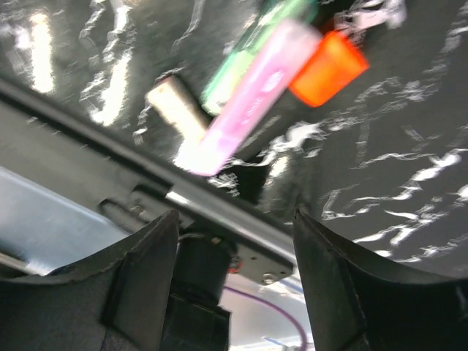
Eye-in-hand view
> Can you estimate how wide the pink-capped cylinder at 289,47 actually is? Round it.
2 cm
